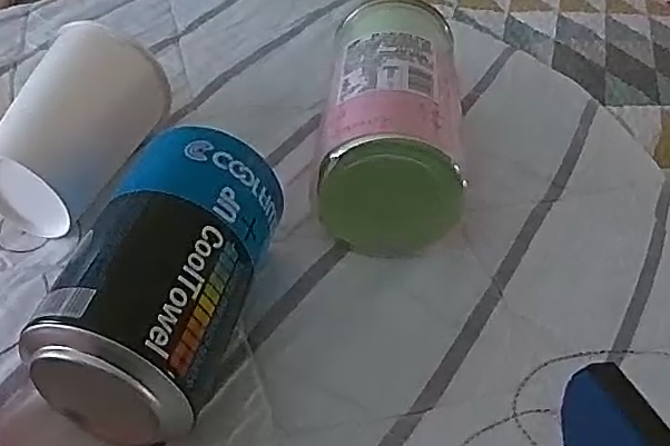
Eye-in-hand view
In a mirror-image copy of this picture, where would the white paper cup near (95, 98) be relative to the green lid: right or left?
Right
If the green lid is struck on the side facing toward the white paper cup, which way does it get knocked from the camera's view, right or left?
Right
